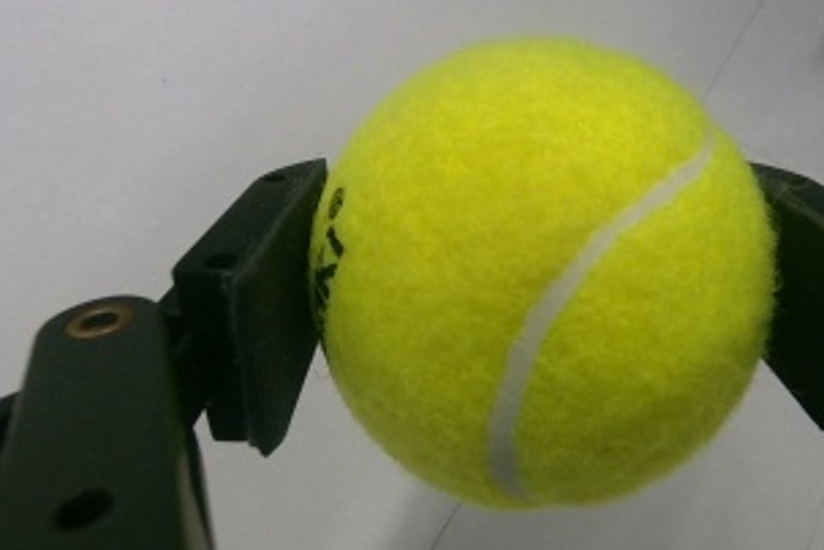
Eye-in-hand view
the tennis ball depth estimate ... 54 mm
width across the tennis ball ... 54 mm
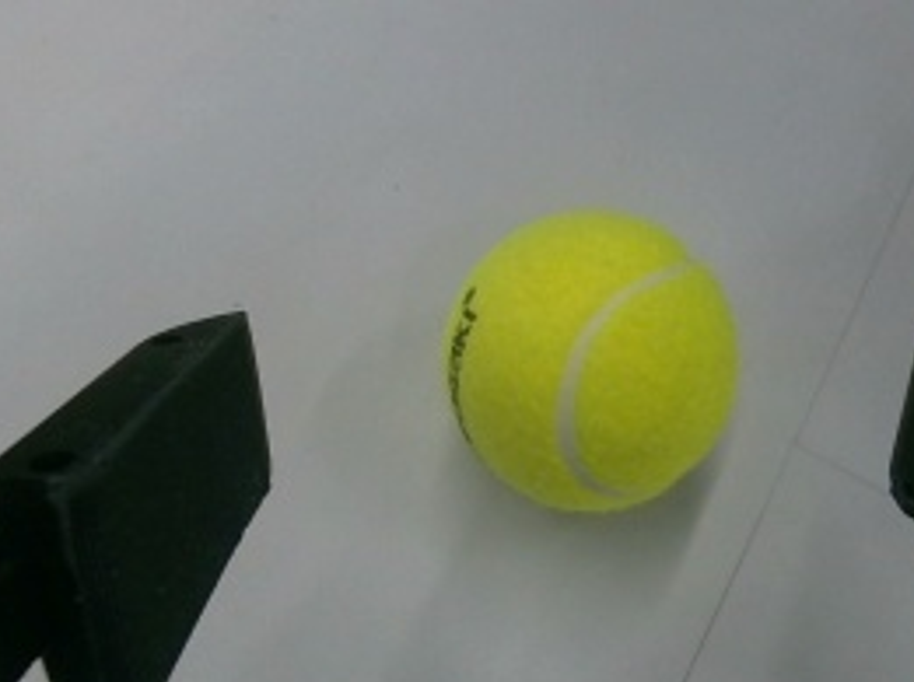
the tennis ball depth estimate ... 143 mm
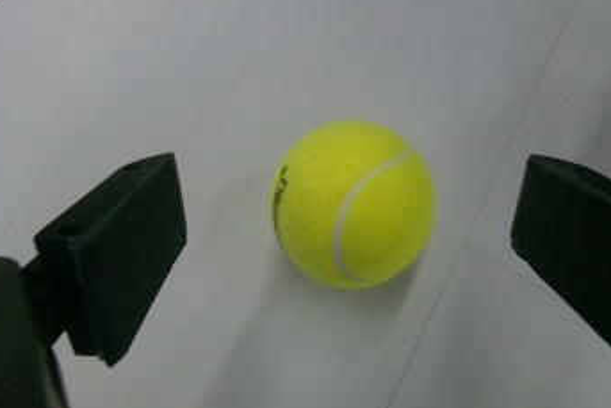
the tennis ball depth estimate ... 128 mm
